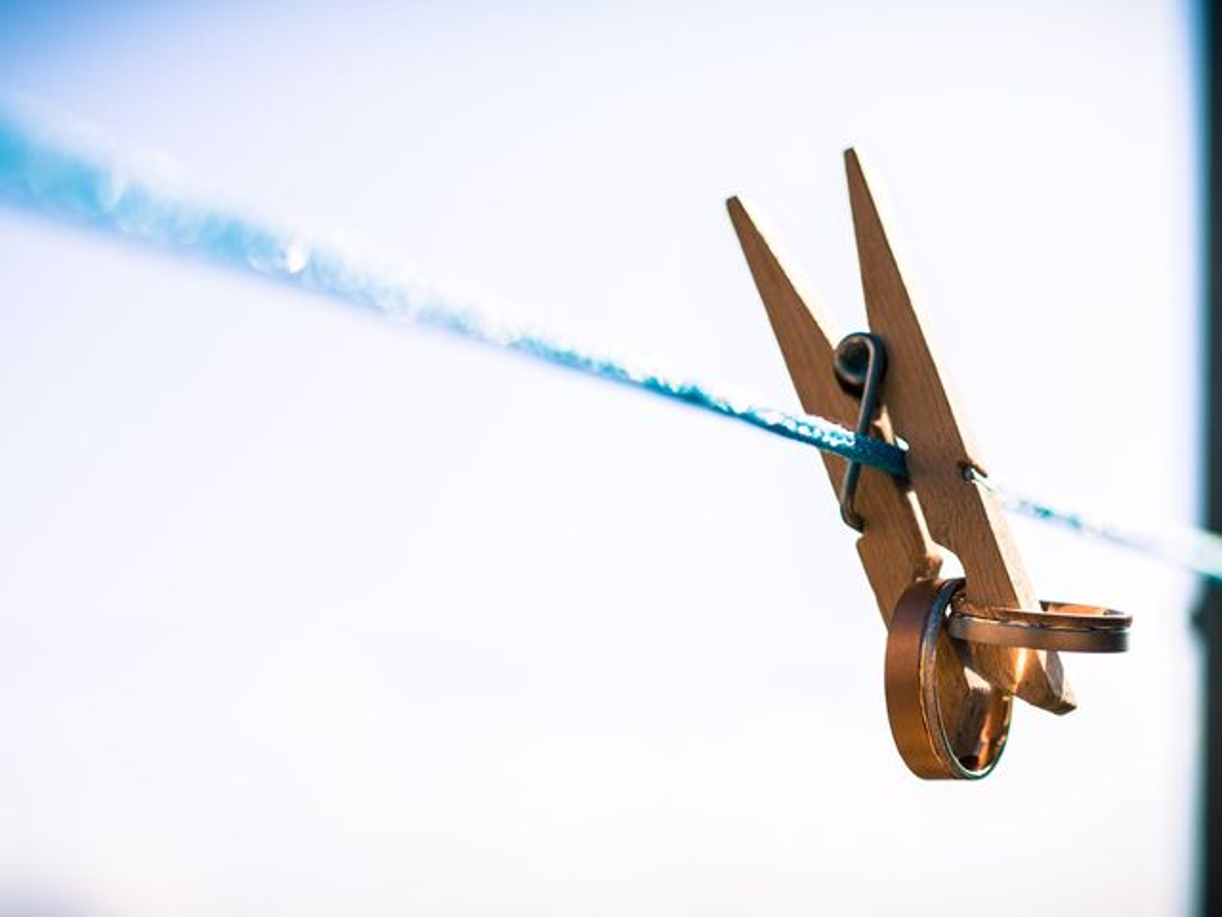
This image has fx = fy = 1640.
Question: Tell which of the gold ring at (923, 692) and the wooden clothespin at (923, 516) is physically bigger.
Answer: Going with the wooden clothespin.

